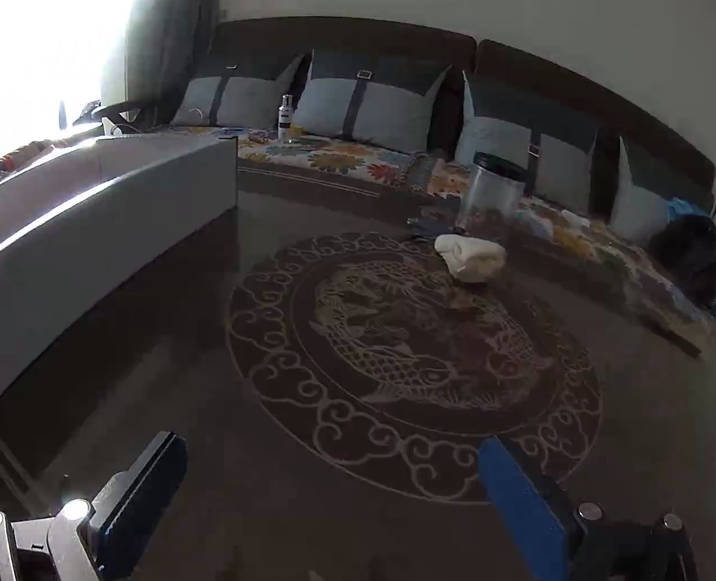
The estimated depth of the surface at (510, 541) from the camera is 16.0 cm.
In the depth comparison of the surface at (179, 215) and the surface at (423, 134), the closer one is the surface at (179, 215).
Of the two, the surface at (328, 563) and the surface at (401, 65), the one nearest the camera is the surface at (328, 563).
